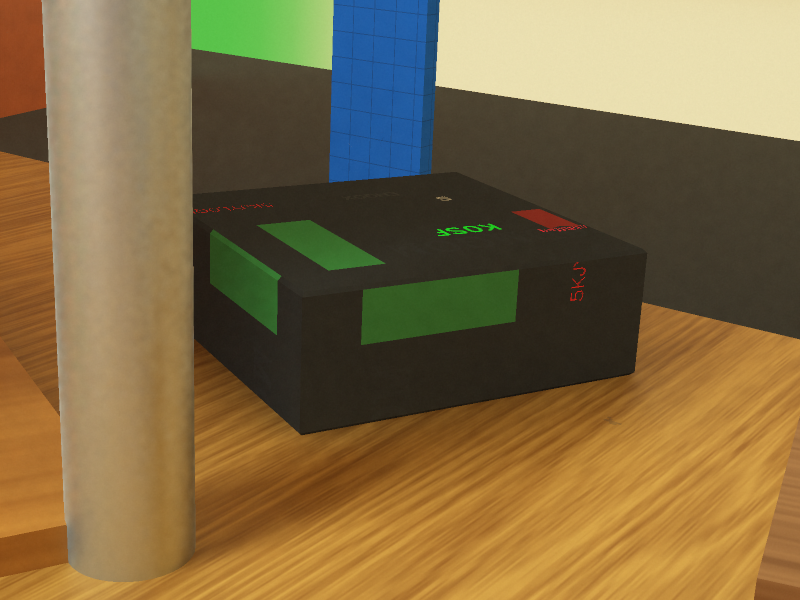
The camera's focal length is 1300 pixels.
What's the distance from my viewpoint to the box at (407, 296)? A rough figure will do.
25 centimetres
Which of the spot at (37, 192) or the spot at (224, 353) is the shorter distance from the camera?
the spot at (224, 353)
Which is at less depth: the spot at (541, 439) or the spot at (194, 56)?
the spot at (541, 439)
